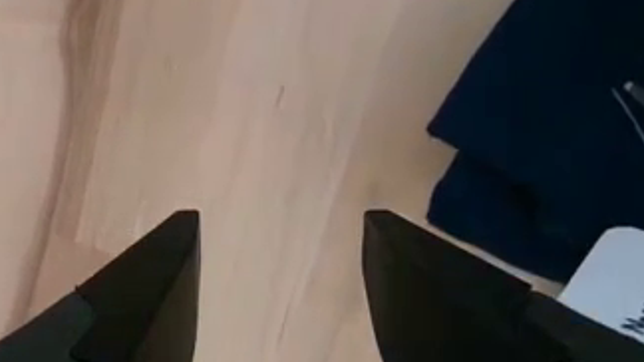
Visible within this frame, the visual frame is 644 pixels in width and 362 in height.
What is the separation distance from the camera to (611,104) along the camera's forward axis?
147 mm

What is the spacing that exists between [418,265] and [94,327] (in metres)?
0.04

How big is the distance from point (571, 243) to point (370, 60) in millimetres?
67

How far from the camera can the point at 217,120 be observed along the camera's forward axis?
0.19 metres

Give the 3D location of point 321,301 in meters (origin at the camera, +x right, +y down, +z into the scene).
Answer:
(-0.001, 0.035, 0.195)

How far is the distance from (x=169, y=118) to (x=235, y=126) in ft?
0.07

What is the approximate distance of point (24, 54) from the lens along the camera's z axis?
200 mm

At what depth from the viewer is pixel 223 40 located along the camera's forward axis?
0.19m

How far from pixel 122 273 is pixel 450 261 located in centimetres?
4.2

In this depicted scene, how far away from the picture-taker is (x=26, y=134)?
0.675 feet

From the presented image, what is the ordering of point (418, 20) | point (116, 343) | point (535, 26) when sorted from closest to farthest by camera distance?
1. point (116, 343)
2. point (535, 26)
3. point (418, 20)

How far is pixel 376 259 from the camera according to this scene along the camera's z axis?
0.10m

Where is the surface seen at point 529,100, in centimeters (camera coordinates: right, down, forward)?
(4.6, -1.8, 15.1)

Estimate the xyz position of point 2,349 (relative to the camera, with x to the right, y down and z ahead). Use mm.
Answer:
(-31, 16, 60)

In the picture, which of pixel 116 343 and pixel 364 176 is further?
pixel 364 176

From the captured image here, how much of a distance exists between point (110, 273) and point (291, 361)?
0.13 metres

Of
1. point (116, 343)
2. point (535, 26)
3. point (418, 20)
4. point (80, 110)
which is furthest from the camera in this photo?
point (80, 110)

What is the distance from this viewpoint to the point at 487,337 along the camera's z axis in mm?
71

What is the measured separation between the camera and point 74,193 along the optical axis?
20.6 centimetres

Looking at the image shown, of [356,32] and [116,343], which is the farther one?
[356,32]

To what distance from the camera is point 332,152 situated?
0.19 metres

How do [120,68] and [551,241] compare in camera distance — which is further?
[120,68]

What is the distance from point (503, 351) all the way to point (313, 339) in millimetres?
134
